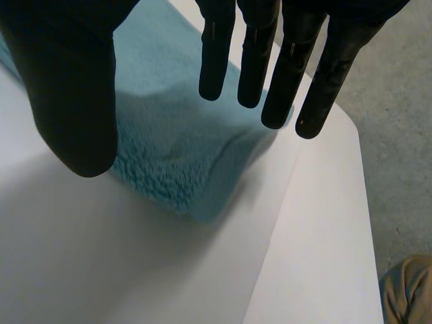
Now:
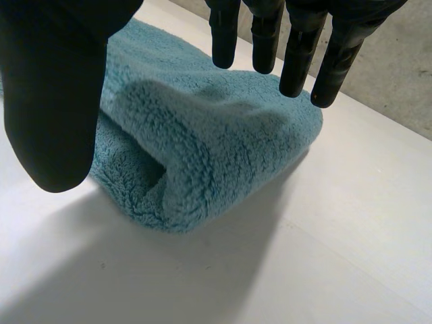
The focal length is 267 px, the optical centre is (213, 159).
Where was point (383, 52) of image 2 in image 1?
out of view
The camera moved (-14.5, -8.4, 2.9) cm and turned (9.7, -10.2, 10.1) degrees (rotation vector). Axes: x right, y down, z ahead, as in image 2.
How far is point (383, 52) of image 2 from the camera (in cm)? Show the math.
Same point in image 1: out of view, so can't triangulate
Depth ≈ 55.7 cm
